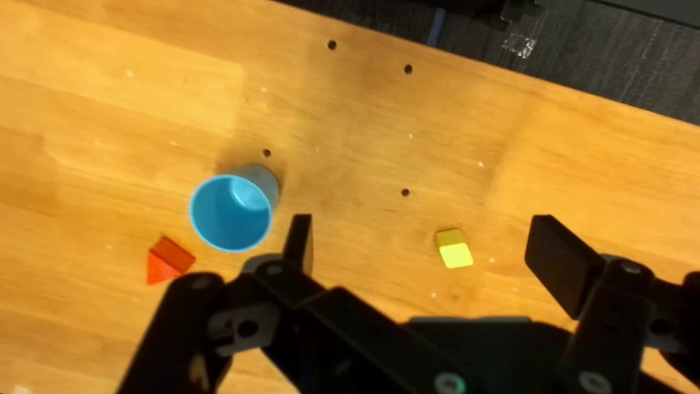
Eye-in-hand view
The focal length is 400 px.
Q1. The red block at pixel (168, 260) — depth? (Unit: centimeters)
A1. 46.2 centimetres

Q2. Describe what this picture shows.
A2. A black robot gripper is held over a wooden table with a blue cup and two small colored blocks on it.

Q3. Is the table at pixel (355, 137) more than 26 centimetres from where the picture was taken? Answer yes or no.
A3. yes

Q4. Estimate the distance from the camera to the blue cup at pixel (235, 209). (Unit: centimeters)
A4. 45.4 centimetres

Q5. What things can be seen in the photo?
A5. A blue cup, a red block and a yellow block on a wooden table, with a black gripper in front.

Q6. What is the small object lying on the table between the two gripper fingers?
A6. A yellow block.

